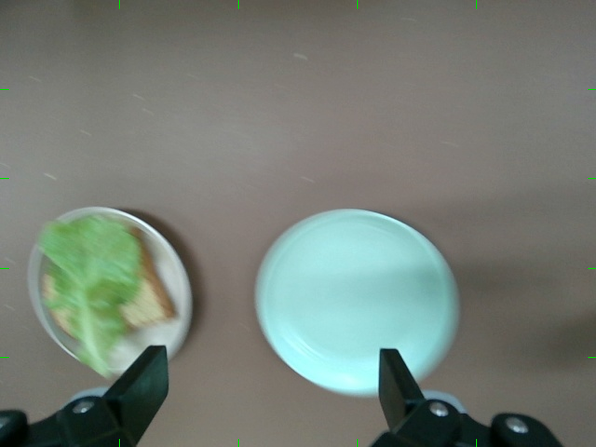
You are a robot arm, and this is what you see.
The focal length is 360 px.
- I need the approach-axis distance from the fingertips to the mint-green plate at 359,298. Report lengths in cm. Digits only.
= 22.4
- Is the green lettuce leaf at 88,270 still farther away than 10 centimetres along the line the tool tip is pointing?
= yes
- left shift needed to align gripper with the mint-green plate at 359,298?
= no
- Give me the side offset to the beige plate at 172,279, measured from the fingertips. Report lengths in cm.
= 13.4 left
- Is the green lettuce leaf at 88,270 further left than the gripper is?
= yes
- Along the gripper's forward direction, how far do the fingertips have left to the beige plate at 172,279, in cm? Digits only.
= 25.1
